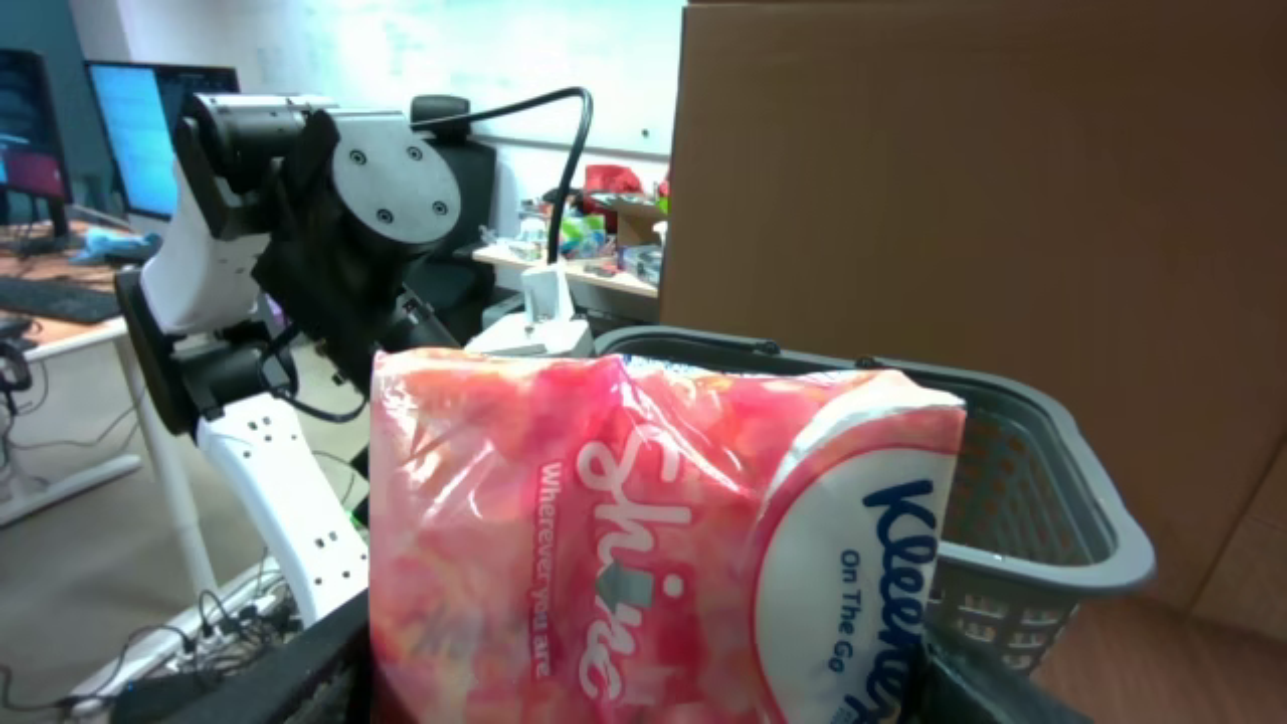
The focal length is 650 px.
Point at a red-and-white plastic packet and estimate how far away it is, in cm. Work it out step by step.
Location: (654, 529)
Opposite edges: (372, 534), (934, 552)
Size in the image = sqrt((934 - 372)^2 + (552 - 534)^2) = 562 px
Physical size: about 6.4 cm
Depth = focal length * physical size / size in the image = 650 * 6.4 / 562 = 7.4 cm
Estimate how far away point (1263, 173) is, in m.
0.60
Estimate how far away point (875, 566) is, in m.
0.07
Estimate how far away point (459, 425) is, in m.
0.08
